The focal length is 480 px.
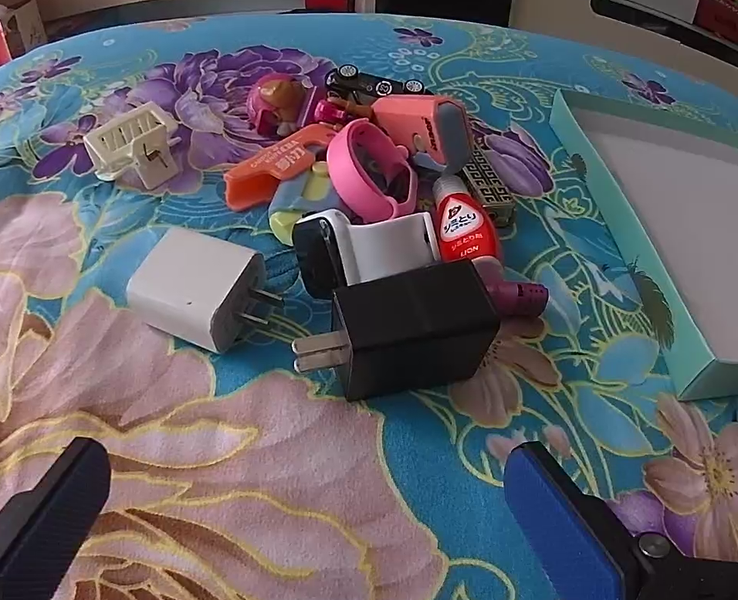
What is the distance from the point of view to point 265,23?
1.361ft

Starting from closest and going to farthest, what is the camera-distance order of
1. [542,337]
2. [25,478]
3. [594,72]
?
[25,478], [542,337], [594,72]

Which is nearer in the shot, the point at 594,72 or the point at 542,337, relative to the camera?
the point at 542,337

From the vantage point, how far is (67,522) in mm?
76

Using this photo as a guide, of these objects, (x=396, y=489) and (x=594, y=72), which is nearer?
(x=396, y=489)

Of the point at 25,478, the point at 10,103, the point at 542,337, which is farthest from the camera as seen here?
the point at 10,103

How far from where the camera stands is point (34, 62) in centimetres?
37.2

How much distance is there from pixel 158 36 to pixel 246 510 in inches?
18.00

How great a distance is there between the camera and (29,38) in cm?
94.5

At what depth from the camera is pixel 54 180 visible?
24.3 centimetres

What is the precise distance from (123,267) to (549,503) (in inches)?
7.73

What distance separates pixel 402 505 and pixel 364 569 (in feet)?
0.082

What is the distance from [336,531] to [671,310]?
0.168 meters

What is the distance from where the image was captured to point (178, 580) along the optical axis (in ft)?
0.402

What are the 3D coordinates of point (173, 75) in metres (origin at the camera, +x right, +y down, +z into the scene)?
(-0.155, -0.187, 0.334)

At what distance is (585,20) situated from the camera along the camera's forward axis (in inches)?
45.87

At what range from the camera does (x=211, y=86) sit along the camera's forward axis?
1.057 ft

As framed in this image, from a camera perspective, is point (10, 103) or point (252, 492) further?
point (10, 103)

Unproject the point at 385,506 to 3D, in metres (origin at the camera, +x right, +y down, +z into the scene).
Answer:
(0.007, 0.068, 0.146)

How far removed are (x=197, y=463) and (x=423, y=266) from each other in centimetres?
10.4

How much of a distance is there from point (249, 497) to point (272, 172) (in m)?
0.151

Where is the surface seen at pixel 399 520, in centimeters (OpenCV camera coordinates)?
(1.2, 7.2, 14.3)

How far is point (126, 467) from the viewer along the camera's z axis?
0.472ft
